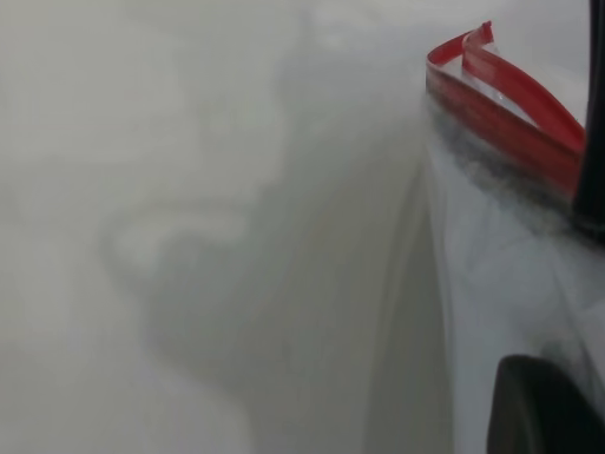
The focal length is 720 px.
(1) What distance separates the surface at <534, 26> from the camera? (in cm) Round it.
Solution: around 47 cm
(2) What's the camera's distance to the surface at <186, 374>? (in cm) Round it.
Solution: around 29 cm
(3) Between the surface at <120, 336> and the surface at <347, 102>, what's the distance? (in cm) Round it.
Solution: around 18 cm
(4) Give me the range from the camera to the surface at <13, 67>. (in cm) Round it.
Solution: around 37 cm
